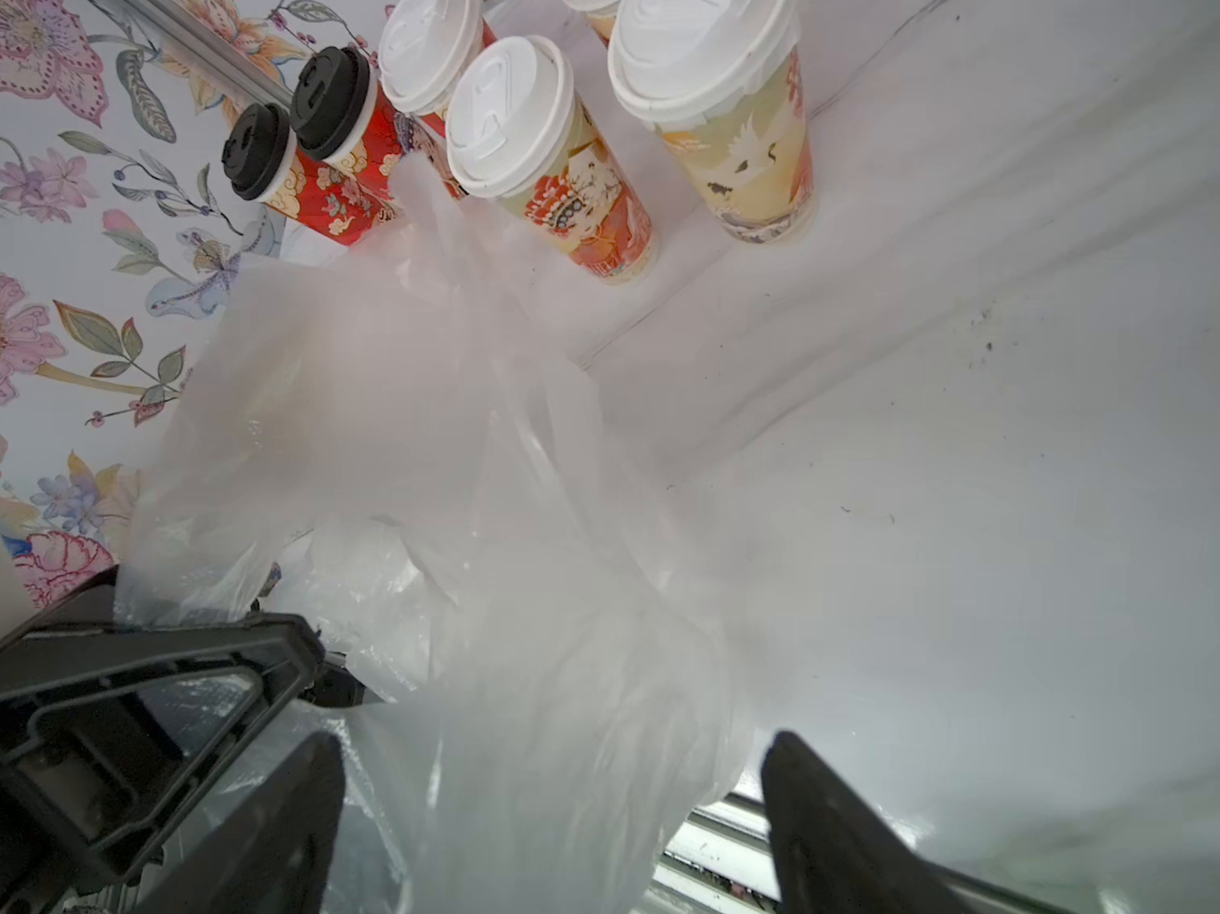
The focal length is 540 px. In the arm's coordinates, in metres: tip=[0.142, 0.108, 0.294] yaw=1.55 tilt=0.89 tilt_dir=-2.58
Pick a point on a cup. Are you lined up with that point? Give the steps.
Cup: pixel (703, 62)
Going straight down, the gripper lands at: (815, 657)
Error right in the image ≈ 0.006 m, ignoring height (the point only appears left of the landing spot because of the viewpoint)
Error up in the image ≈ 0.246 m
Image right, in the arm's axes = (cos(yaw), sin(yaw)) = (cos(1.55), sin(1.55)) = (0.021, 1.000)
Image up, in the arm's axes = (-sin(yaw), cos(yaw)) = (-1.000, 0.021)
Move = error right × image right + error up × image up = 0.006 × (0.021, 1.000) + 0.246 × (-1.000, 0.021) = (-0.246, 0.011) m
Goal = tip + move = (0.142, 0.108) + (-0.246, 0.011) = (-0.104, 0.119) m
Distance to move = √((-0.246)² + 0.011²) = 0.246 m
Lined up (within 0.02 m)? 0.246 ≥ 0.02, so no
